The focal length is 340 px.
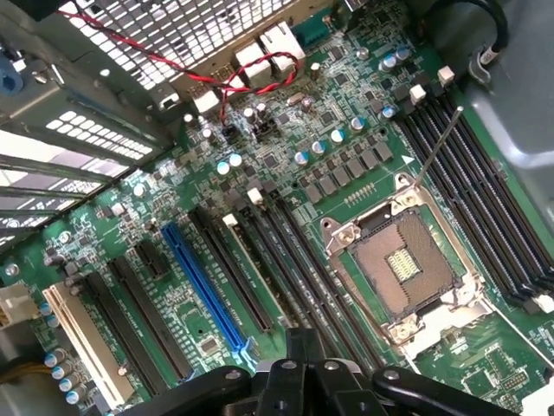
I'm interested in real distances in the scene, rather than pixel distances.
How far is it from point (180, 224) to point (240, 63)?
0.11 metres

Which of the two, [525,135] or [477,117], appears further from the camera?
[477,117]

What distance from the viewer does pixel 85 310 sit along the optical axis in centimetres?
22.1

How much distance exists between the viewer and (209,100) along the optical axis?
208mm

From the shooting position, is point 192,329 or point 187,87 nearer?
point 187,87

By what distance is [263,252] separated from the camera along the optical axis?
8.72 inches

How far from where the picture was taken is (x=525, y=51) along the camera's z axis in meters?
0.17

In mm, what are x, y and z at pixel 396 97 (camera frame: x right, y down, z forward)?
(76, -72, 214)

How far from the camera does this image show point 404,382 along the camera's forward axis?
0.297 feet

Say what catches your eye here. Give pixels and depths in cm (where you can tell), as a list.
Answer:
- red wire (270, 87)
- perforated case wall (190, 26): 15.6 cm
- CPU socket (402, 264): 22.0 cm

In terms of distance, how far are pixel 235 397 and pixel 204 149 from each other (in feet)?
0.54

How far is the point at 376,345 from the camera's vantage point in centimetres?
21.9

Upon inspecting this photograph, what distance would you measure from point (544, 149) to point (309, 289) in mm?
157

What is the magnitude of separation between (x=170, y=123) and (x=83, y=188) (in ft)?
0.22

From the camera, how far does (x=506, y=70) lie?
0.18 meters

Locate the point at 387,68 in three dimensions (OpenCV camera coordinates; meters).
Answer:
(0.071, -0.091, 0.216)

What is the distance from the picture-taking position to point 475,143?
215 millimetres
